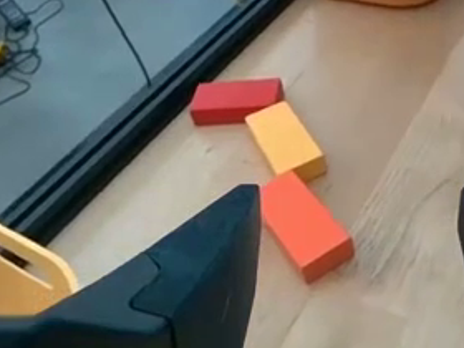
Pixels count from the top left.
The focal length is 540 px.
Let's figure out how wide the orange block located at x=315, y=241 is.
The true width of the orange block located at x=315, y=241 is 0.029 meters.
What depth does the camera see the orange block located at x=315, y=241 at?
The orange block located at x=315, y=241 is at a depth of 0.264 meters.
